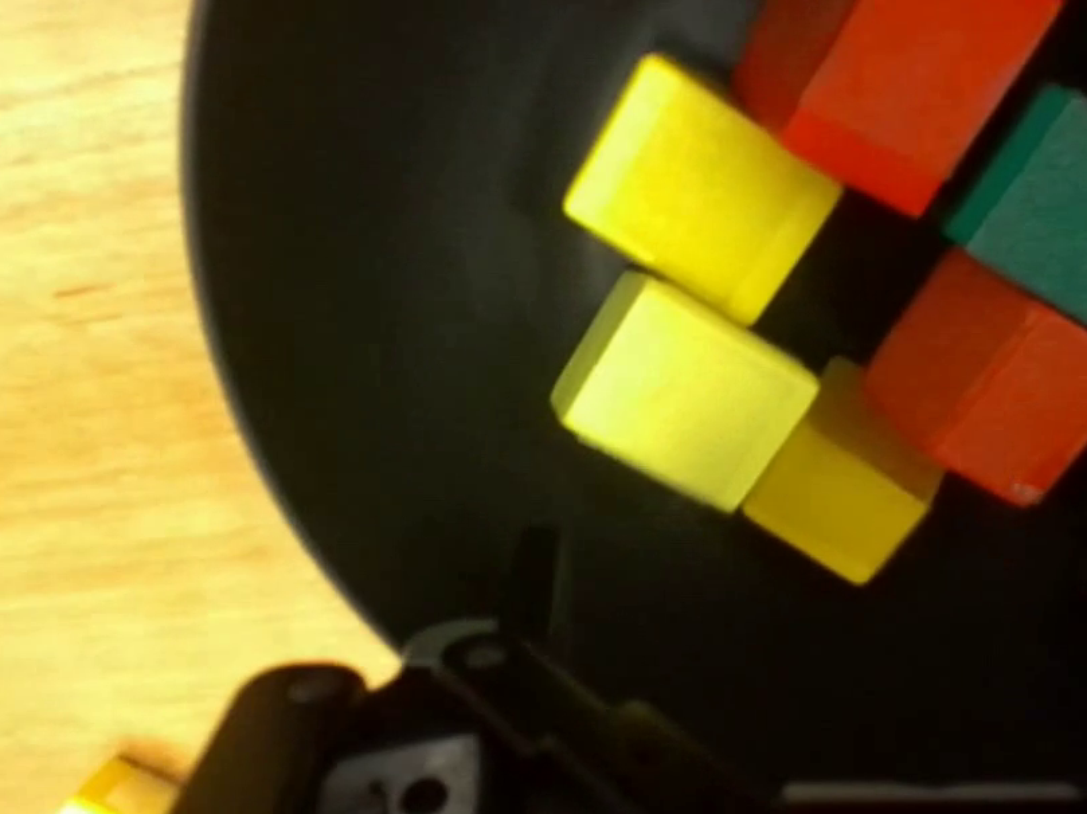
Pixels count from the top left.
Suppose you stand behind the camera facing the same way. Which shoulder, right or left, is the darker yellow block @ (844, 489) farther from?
Left

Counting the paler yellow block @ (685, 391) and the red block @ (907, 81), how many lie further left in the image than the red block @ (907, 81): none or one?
One

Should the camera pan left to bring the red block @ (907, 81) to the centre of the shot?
No

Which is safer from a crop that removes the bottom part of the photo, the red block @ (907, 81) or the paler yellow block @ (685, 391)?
The red block

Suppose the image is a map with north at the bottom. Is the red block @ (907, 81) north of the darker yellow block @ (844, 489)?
No

